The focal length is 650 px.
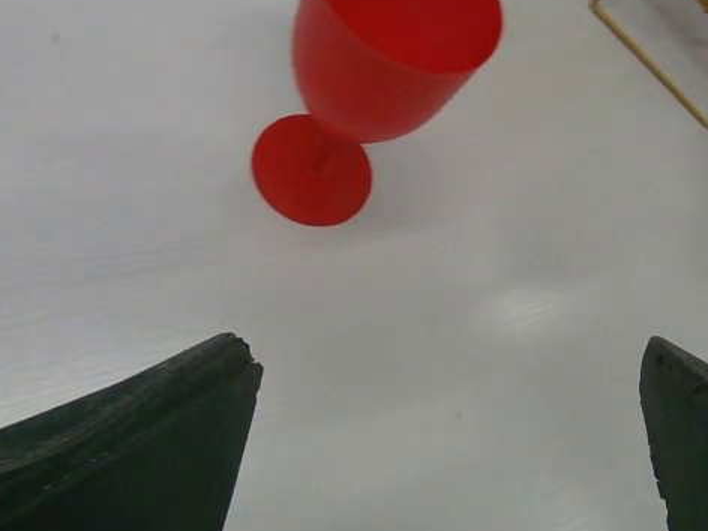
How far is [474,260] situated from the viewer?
42.7cm

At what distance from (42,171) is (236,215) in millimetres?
99

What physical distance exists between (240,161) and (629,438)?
1.016 feet

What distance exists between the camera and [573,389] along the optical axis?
0.417 m

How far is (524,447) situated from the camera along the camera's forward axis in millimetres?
394

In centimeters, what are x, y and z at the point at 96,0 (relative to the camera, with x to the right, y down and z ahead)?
(-14.8, -15.6, 41.2)

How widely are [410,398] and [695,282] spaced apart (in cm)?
25.8

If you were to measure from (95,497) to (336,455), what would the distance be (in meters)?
0.283

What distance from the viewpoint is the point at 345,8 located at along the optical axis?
0.969 feet

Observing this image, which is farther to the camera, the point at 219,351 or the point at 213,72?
the point at 213,72

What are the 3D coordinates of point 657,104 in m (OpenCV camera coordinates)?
(0.259, -0.139, 0.523)

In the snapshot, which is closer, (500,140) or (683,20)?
(500,140)

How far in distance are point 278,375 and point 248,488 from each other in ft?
0.197

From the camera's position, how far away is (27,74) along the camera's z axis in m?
0.387

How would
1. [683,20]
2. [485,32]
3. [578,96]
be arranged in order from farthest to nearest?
1. [683,20]
2. [578,96]
3. [485,32]

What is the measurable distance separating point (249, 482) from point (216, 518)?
227 mm

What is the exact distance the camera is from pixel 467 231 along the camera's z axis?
43.2 cm

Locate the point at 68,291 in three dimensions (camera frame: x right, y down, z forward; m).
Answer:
(-0.142, 0.014, 0.357)

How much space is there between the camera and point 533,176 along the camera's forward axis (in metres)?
0.462

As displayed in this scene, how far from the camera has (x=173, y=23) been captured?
0.421 m

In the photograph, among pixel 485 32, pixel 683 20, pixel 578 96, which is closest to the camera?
pixel 485 32

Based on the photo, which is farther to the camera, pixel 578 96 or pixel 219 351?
pixel 578 96

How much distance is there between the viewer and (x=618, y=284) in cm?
45.4
